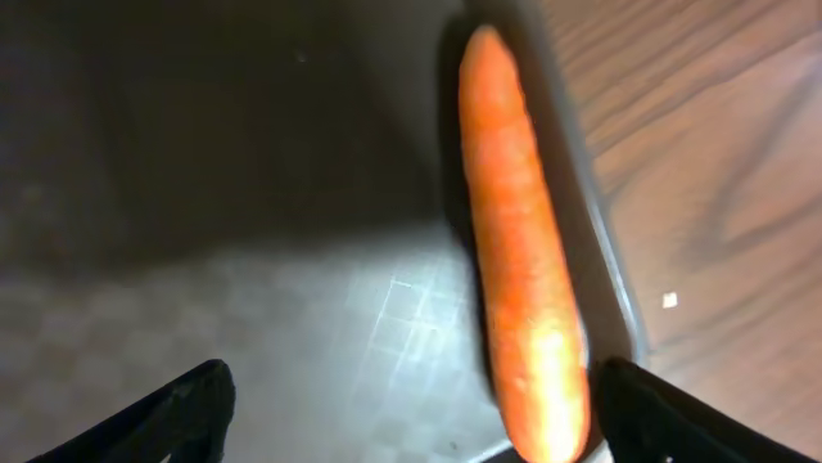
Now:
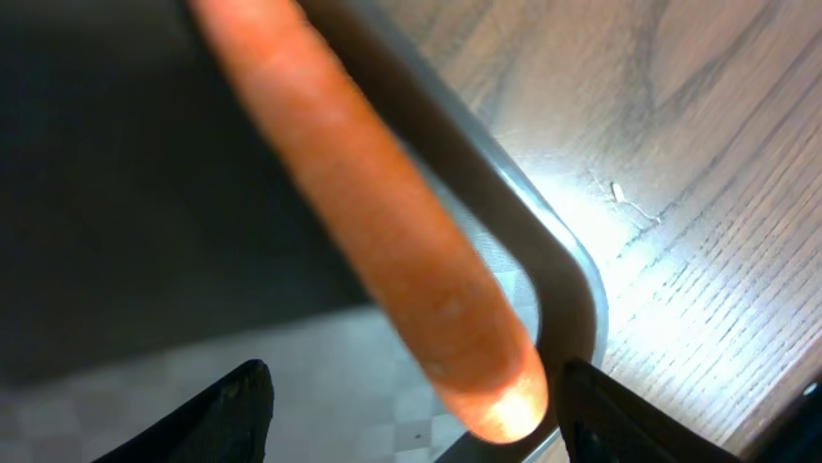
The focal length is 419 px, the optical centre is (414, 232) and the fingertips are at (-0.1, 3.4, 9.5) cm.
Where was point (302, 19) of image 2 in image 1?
[528, 112]
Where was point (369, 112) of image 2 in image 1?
[543, 183]
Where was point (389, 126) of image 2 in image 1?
[550, 197]
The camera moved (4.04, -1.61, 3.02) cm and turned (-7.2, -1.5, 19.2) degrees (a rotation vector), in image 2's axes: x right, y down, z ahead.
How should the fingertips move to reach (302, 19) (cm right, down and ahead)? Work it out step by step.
Same point in image 1: (528, 112)
Lens distortion: small
With the camera's turn undone = (528, 112) rotated by (7.2, 1.5, -19.2) degrees = (488, 17)
Disparity in x = 488 - 302 = 186 px
Pixels from centre = 488 - 414 = 74 px
Depth = (focal length * move right - pixels from centre * move ahead) / disparity = (419 * 4.04 - 74 * 3.02) / 186 = (1692.76 - 223.48) / 186 = 1469.28 / 186 = 7.9 cm
Right of the camera = (x - centre x) * depth / focal length = (302 - 414) * 7.9 / 419 = -2.1 cm
Down from the camera = (y - centre y) * depth / focal length = (19 - 232) * 7.9 / 419 = -4.0 cm
Offset = (right, down, depth) - fingertips = (-2.1, -4.0, 7.9) - (-0.1, 3.4, 9.5) = (-2.0, -7.4, -1.6) cm
If I closed now, would that point be between the fingertips? no
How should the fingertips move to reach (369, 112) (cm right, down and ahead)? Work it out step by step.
Same point in image 1: (543, 183)
Lens distortion: small
With the camera's turn undone = (543, 183) rotated by (7.2, 1.5, -19.2) degrees = (526, 85)
Disparity in x = 526 - 369 = 157 px
Pixels from centre = 526 - 414 = 112 px
Depth = (focal length * move right - pixels from centre * move ahead) / disparity = (419 * 4.04 - 112 * 3.02) / 157 = (1692.76 - 338.24) / 157 = 1354.52 / 157 = 8.6 cm
Right of the camera = (x - centre x) * depth / focal length = (369 - 414) * 8.6 / 419 = -0.9 cm
Down from the camera = (y - centre y) * depth / focal length = (112 - 232) * 8.6 / 419 = -2.5 cm
Offset = (right, down, depth) - fingertips = (-0.9, -2.5, 8.6) - (-0.1, 3.4, 9.5) = (-0.8, -5.9, -0.9) cm
If I closed now, would that point be between the fingertips? no
